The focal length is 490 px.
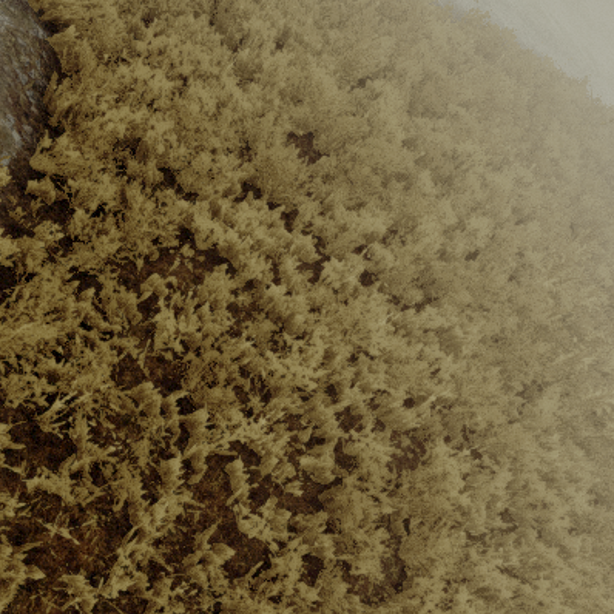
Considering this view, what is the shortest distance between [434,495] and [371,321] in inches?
73.2

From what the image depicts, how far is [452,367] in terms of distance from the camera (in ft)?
20.1

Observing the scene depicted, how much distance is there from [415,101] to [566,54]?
12524 millimetres

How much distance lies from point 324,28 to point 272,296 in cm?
581

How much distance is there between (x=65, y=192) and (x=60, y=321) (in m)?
1.29

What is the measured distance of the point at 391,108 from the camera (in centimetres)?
756

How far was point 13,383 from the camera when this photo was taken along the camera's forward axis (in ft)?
10.8

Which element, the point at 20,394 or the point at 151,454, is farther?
the point at 151,454

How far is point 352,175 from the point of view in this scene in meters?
6.57

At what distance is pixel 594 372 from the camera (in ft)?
27.5

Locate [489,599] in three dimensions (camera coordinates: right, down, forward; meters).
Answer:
(1.81, 2.99, 5.22)

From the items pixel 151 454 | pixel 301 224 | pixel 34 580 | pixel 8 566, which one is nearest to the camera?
pixel 8 566

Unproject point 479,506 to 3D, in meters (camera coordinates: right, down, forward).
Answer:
(1.80, 2.16, 5.53)

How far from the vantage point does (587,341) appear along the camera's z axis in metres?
8.24

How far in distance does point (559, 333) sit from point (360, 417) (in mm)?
3844

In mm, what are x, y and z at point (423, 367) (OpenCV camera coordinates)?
(1233, 687, 5654)

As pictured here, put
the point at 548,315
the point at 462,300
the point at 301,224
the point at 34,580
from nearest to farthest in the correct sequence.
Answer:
1. the point at 34,580
2. the point at 301,224
3. the point at 462,300
4. the point at 548,315

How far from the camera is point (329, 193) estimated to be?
6.80 m

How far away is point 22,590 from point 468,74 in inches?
477

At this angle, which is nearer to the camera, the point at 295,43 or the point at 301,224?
the point at 301,224

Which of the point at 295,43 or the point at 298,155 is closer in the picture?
the point at 298,155

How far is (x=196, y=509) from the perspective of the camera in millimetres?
3955

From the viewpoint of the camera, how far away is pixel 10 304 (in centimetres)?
341
